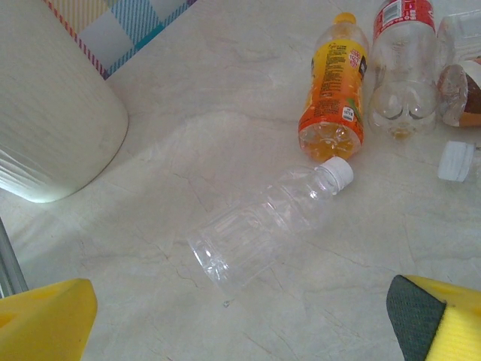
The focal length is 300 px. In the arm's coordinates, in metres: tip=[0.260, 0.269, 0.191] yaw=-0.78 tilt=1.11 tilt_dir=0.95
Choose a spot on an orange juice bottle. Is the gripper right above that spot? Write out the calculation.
Orange juice bottle: at (331, 131)
Spot straight below the gripper: (311, 353)
Offset right in the picture ≈ 0.051 m
Offset up in the picture ≈ 0.174 m
Picture right, in the arm's axes = (cos(yaw), sin(yaw)) = (cos(-0.78), sin(-0.78)) = (0.711, -0.703)
Picture up, in the arm's axes = (-sin(yaw), cos(yaw)) = (0.703, 0.711)
Move = offset right · picture right + offset up · picture up = 0.051 · (0.711, -0.703) + 0.174 · (0.703, 0.711) = (0.159, 0.088) m
New position = tip + move = (0.260, 0.269) + (0.159, 0.088) = (0.419, 0.357) m
Distance to move = √(0.159² + 0.088²) = 0.182 m
Lined up (within 0.02 m)? 0.182 ≥ 0.02, so no
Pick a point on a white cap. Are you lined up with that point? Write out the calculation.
White cap: at (456, 158)
Spot straight below the gripper: (311, 353)
Offset right in the picture ≈ 0.138 m
Offset up in the picture ≈ 0.125 m
Picture right, in the arm's axes = (cos(yaw), sin(yaw)) = (cos(-0.78), sin(-0.78)) = (0.711, -0.703)
Picture up, in the arm's axes = (-sin(yaw), cos(yaw)) = (0.703, 0.711)
Move = offset right · picture right + offset up · picture up = 0.138 · (0.711, -0.703) + 0.125 · (0.703, 0.711) = (0.186, -0.008) m
New position = tip + move = (0.260, 0.269) + (0.186, -0.008) = (0.446, 0.261) m
Distance to move = √(0.186² + (-0.008)²) = 0.186 m
Lined up (within 0.02 m)? 0.186 ≥ 0.02, so no
